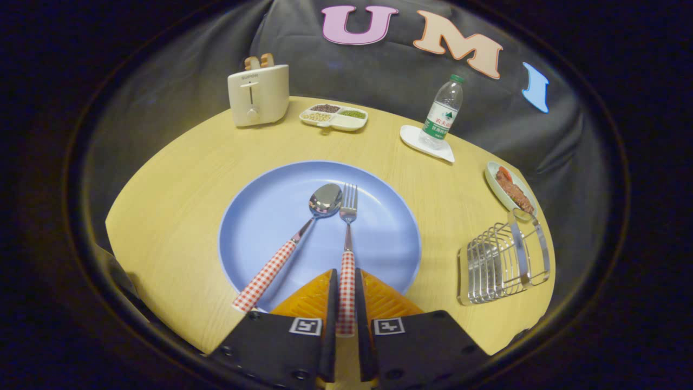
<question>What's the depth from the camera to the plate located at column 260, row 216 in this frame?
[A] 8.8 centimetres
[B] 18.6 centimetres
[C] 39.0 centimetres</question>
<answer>[B]</answer>
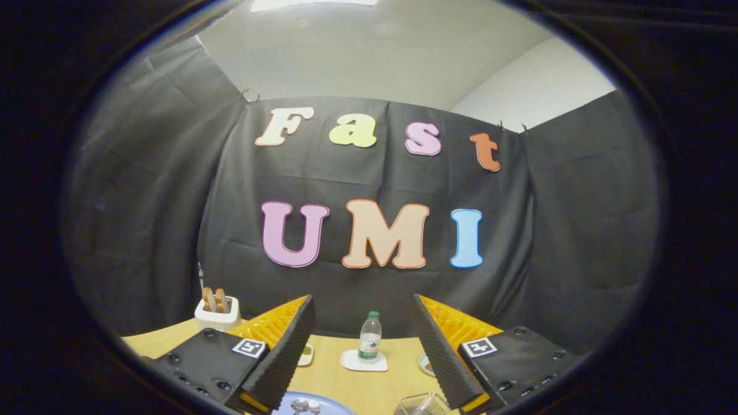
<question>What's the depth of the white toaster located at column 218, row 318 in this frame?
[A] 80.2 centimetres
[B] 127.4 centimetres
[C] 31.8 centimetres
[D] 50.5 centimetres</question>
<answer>[C]</answer>
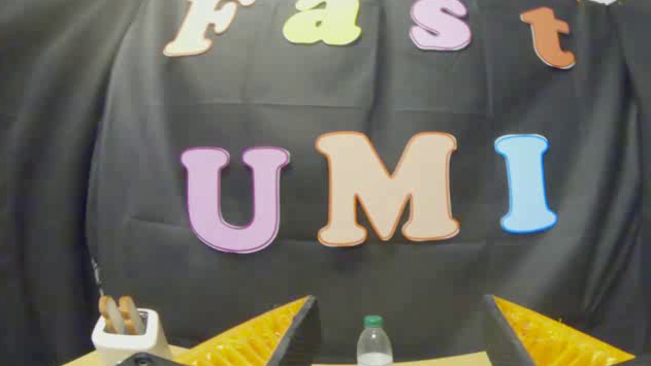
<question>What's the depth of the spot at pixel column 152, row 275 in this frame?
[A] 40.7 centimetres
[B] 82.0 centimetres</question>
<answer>[B]</answer>
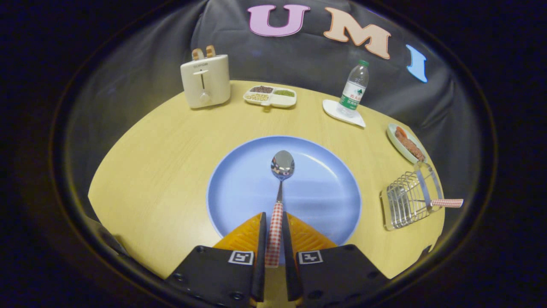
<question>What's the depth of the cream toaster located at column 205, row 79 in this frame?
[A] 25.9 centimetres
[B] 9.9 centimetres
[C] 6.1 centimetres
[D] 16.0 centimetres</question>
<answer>[A]</answer>
